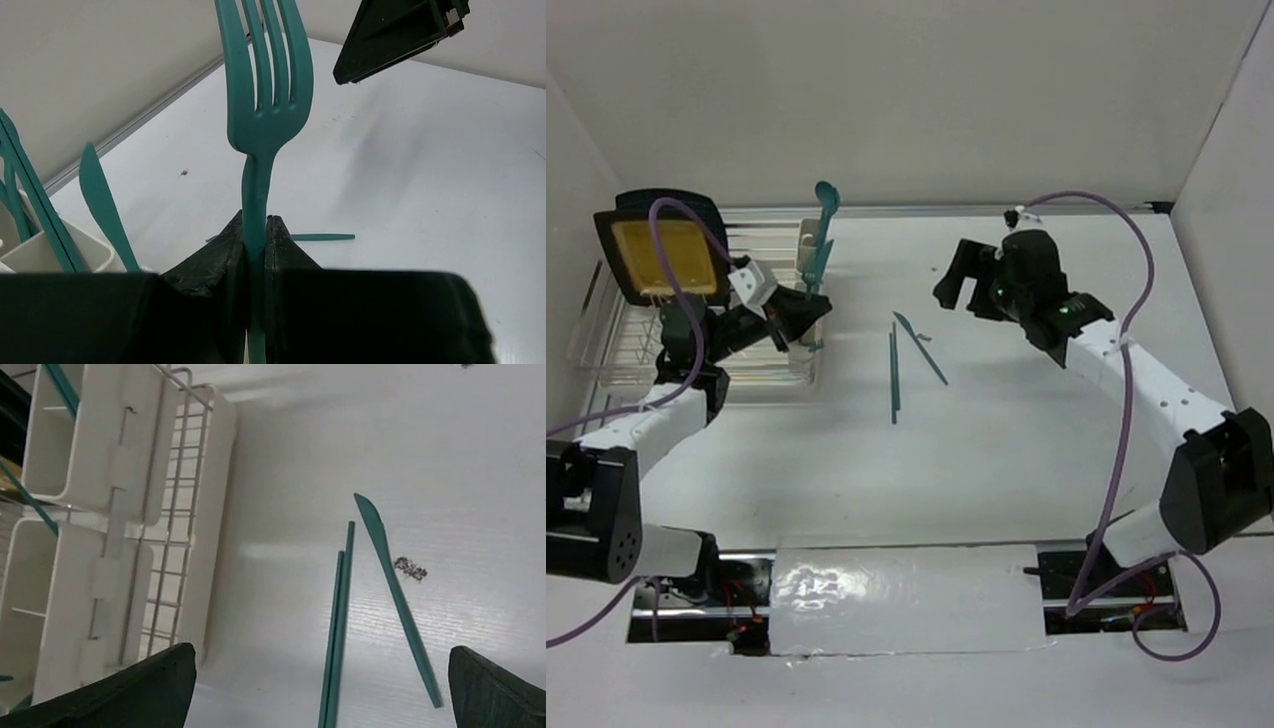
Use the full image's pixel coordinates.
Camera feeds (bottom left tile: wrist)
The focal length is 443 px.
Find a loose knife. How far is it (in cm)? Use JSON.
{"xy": [397, 602], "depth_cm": 35.2}
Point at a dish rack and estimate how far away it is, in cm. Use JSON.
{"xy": [185, 500], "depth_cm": 40.5}
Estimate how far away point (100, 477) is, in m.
0.303
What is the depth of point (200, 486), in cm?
40.1
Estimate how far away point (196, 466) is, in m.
0.401
